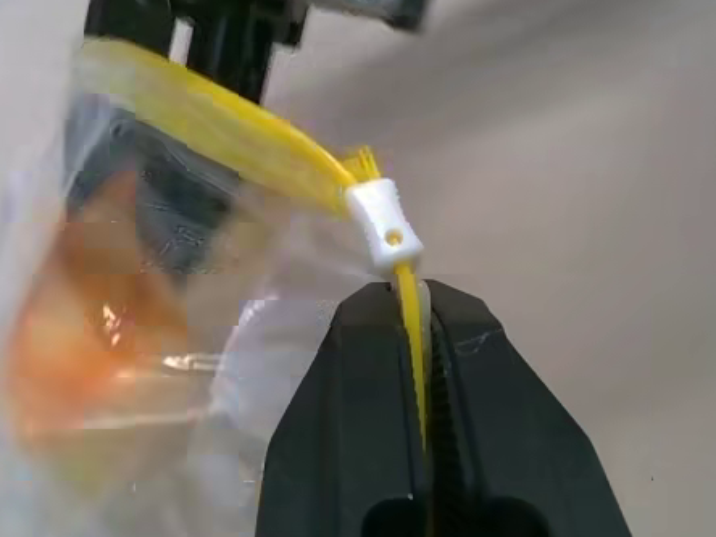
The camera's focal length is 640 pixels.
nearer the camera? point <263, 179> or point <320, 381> Point <320, 381>.
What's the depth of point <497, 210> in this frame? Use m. 0.153m.
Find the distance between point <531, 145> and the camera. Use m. 0.159m.
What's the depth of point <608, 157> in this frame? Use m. 0.146m.
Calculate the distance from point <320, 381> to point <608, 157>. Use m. 0.104m.
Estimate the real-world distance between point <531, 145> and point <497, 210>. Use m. 0.021m.
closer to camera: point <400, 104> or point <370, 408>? Point <370, 408>.
